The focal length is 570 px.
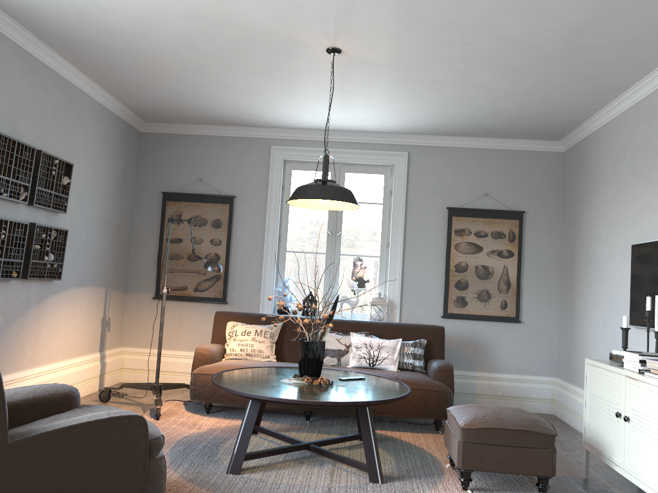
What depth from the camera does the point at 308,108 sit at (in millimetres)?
5248

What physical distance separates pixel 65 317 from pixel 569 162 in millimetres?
4925

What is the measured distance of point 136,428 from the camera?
2.34 metres

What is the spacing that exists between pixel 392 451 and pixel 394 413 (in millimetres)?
520

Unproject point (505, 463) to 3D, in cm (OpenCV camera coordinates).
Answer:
(97, 122, 315)

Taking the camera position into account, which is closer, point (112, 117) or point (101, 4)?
point (101, 4)

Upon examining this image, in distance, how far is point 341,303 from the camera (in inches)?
224

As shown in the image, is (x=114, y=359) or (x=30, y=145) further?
(x=114, y=359)

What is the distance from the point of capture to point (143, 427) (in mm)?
2367

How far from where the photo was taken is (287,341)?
5.22 m

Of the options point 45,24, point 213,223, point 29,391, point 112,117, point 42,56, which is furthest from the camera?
point 213,223

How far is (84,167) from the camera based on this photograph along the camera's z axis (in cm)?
496

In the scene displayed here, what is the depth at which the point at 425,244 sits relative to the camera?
231 inches

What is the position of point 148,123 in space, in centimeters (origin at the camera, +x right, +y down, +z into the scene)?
(-192, -127, 607)

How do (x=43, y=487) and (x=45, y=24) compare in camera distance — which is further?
(x=45, y=24)

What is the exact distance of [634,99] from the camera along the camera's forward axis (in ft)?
14.2

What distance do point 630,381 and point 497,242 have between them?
2.81 meters

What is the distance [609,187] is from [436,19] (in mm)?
2326

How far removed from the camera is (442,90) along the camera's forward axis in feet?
14.9

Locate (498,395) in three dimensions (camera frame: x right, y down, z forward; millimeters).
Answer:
(1690, 1516, 5667)

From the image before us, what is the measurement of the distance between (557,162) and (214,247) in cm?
366

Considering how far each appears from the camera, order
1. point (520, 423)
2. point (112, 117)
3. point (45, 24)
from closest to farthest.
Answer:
1. point (520, 423)
2. point (45, 24)
3. point (112, 117)

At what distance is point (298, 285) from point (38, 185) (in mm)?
2685
